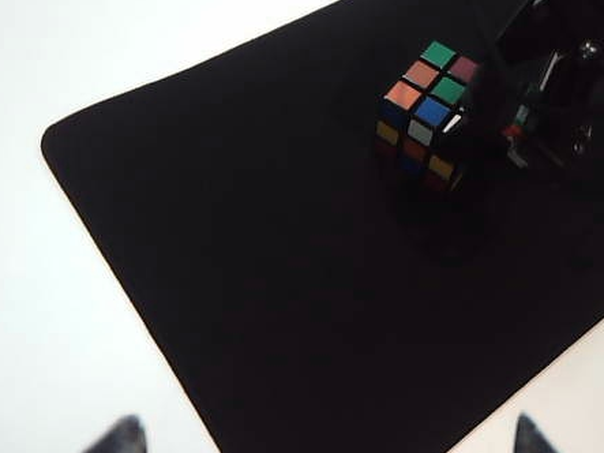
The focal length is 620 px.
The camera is 0.340 metres above the tabletop.
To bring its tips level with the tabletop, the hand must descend 0.238 metres.
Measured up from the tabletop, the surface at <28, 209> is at 0.000 metres.
